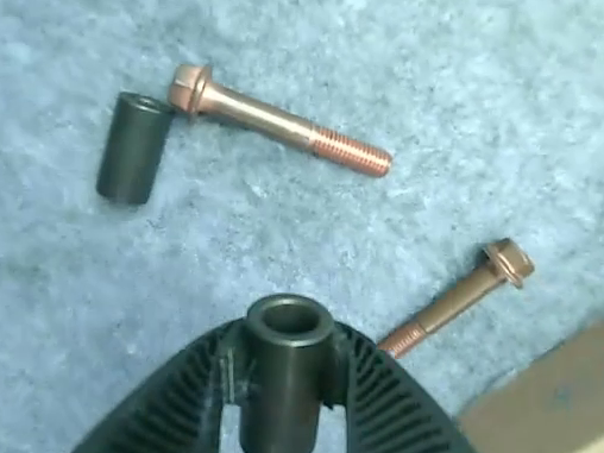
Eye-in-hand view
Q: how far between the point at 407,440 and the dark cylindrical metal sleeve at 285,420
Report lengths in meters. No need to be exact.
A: 0.04 meters
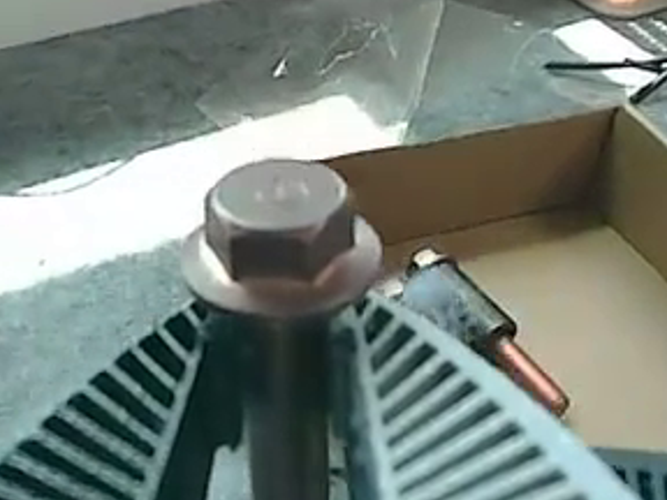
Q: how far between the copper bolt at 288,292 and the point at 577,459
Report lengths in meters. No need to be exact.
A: 0.03 meters
